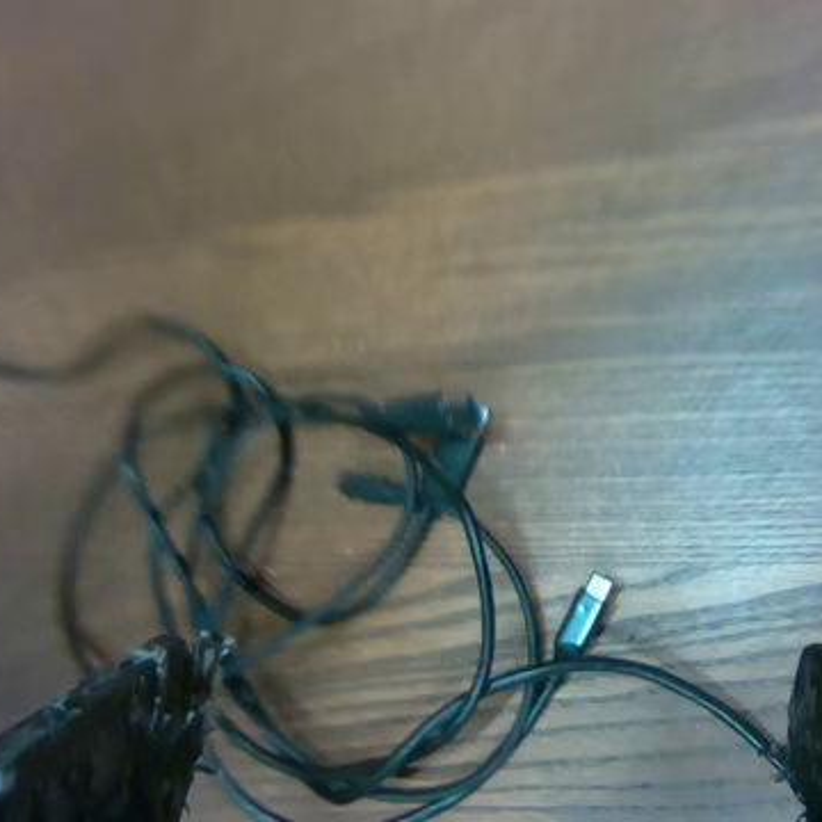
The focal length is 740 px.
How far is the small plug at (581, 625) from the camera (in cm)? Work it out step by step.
Actual size: about 3.1 cm
Edge pixels: (565, 659), (606, 577)
Apparent size = sqrt((606 - 565)^2 + (659 - 577)^2) = 92 px
Distance = focal length * actual size / apparent size = 740 * 3.1 / 92 = 24.9 cm
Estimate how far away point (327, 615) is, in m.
0.289
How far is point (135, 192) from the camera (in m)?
0.371
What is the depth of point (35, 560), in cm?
34.2
